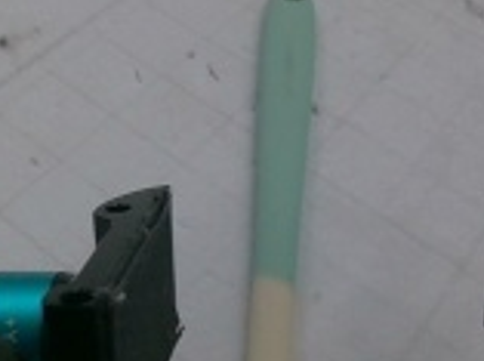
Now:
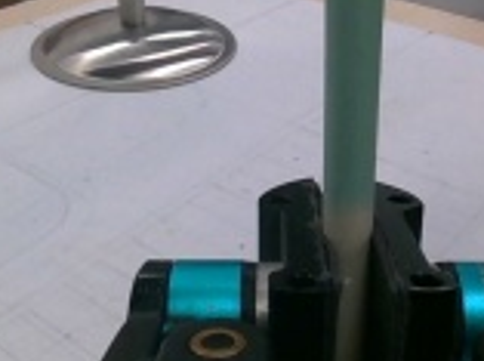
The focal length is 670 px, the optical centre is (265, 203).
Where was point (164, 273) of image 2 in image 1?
on the gripper
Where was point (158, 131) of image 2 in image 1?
out of view
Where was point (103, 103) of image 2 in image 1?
out of view
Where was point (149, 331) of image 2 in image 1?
on the gripper
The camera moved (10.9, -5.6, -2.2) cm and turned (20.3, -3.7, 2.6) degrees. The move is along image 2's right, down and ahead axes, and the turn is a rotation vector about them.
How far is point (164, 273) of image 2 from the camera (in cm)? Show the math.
In image 1: it moves with the camera, so can't triangulate
Depth ≈ 8.8 cm
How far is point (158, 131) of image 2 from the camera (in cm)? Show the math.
In image 1: out of view, so can't triangulate
Depth ≈ 39.5 cm
